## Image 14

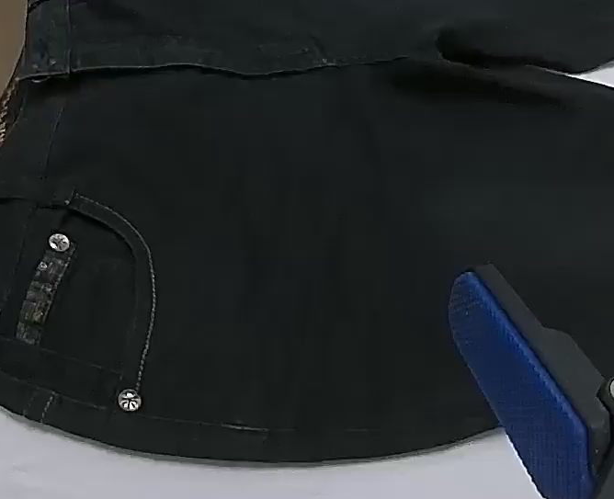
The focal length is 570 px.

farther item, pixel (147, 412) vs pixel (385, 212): pixel (385, 212)
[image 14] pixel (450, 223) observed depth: 13.9 inches
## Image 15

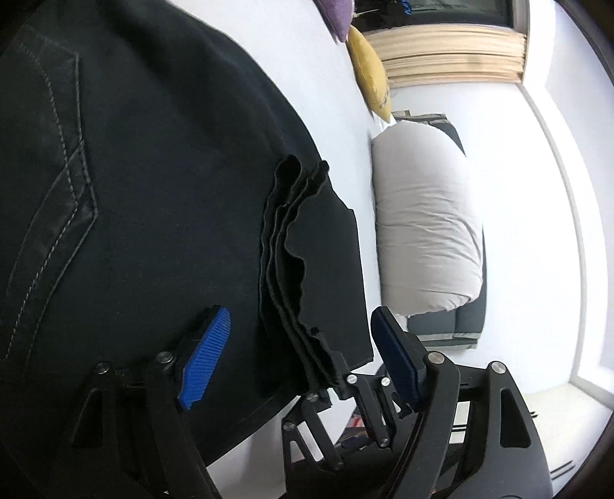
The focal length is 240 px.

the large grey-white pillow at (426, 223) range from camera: 24.9 inches
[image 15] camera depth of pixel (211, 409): 4.0 inches
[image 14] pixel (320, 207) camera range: 13.6 inches
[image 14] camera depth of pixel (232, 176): 13.7 inches
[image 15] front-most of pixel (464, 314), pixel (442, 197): pixel (442, 197)
